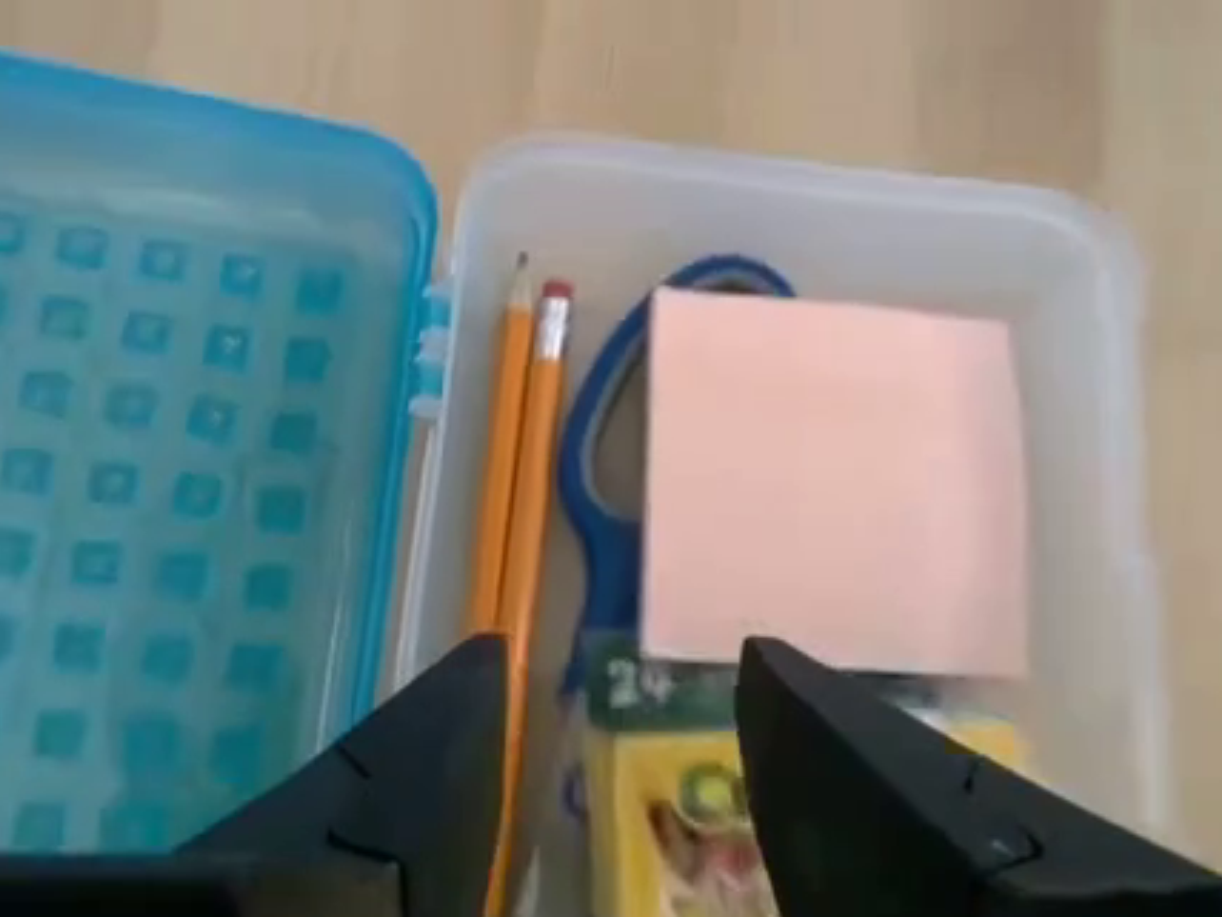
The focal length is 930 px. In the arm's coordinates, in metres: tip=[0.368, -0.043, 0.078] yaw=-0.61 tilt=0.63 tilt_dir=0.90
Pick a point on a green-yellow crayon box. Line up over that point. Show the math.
Green-yellow crayon box: pixel (692, 829)
Going straight down, the gripper lands at: (586, 720)
Offset right in the image ≈ 0.016 m
Offset up in the image ≈ -0.018 m
Image right, in the arm's axes = (cos(yaw), sin(yaw)) = (cos(-0.61), sin(-0.61)) = (0.820, -0.573)
Image up, in the arm's axes = (-sin(yaw), cos(yaw)) = (0.573, 0.820)
Move = offset right * image right + offset up * image up = 0.016 * (0.820, -0.573) + (-0.018) * (0.573, 0.820) = (0.003, -0.024) m
New position = tip + move = (0.368, -0.043) + (0.003, -0.024) = (0.371, -0.067) m
Distance to move = sqrt(0.003^2 + (-0.024)^2) = 0.024 m
Lined up before the move (within 0.02 m)? 0.024 >= 0.02, so no
